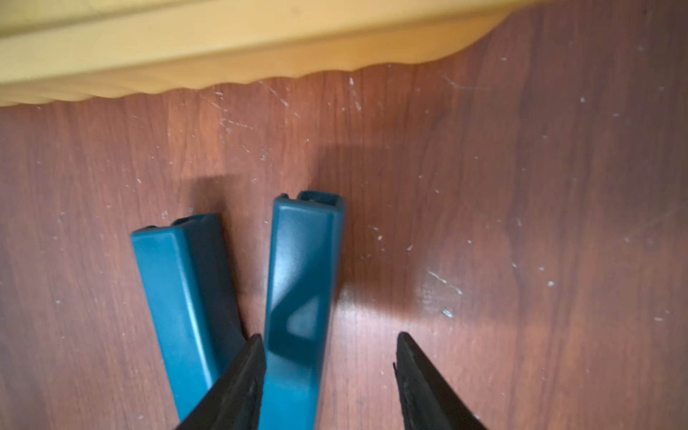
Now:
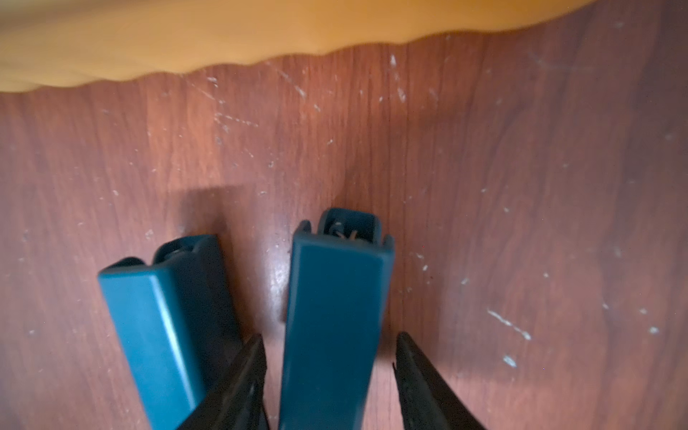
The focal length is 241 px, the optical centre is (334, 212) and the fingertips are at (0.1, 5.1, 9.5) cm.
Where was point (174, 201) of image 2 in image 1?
[185, 187]
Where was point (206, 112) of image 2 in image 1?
[214, 118]
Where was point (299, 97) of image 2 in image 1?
[284, 107]
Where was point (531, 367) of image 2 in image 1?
[464, 317]
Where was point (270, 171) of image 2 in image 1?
[262, 162]
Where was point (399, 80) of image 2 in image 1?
[356, 95]
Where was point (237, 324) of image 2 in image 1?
[233, 287]
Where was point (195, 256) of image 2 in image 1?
[203, 224]
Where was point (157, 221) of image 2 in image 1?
[171, 203]
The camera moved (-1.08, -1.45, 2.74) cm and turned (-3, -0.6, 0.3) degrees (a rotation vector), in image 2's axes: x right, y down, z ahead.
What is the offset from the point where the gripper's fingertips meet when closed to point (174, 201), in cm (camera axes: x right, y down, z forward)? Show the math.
Same point in image 1: (185, 187)
Lens distortion: small
Without the rotation = (185, 187) rotated by (3, 0.6, -0.3) degrees = (187, 175)
Parallax in y = 175 - 201 = -26 px
Pixels from centre = 175 - 212 = -37 px
Depth = (focal length * move down - pixels from centre * move ahead) / parallax = (241 * (-1.45) - (-37) * 2.74) / (-26) = (-349.45 - (-101.38)) / (-26) = -248.07 / (-26) = 9.5 cm
Right of the camera = (x - centre x) * depth / focal length = (174 - 334) * 9.5 / 241 = -6.3 cm
Down from the camera = (y - centre y) * depth / focal length = (201 - 212) * 9.5 / 241 = -0.4 cm
Offset = (right, down, depth) - fingertips = (-6.3, -0.4, 9.5) - (0.1, 5.1, 9.5) = (-6.4, -5.5, 0.0) cm
Between the fingers? no
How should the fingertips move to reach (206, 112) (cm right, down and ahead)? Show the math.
Same point in image 1: (214, 118)
Lens distortion: small
Without the rotation = (214, 118) rotated by (3, 0.6, -0.3) degrees = (214, 104)
Parallax in x = 214 - 206 = 8 px, too small to triangulate
Estimated depth: about 9.1 cm
Right of the camera: about -4.8 cm
Down from the camera: about -3.5 cm
Offset = (right, down, depth) - fingertips = (-4.8, -3.5, 9.1) - (0.1, 5.1, 9.5) = (-4.9, -8.6, -0.4) cm
Between the fingers? no
